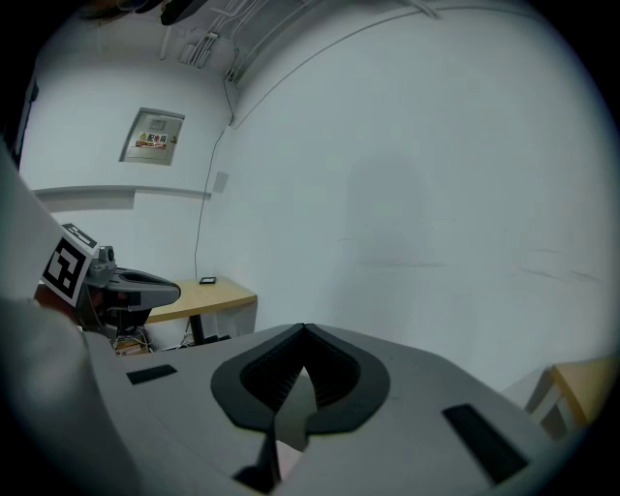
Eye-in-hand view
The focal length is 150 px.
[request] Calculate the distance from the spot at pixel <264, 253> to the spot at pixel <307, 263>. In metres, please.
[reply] 0.289 m.
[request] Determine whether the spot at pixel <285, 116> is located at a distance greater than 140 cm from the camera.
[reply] No.
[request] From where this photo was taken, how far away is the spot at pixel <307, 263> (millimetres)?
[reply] 546 mm.
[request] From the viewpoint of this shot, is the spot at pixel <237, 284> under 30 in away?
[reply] No.
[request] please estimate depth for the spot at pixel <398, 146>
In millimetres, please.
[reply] 314 mm.
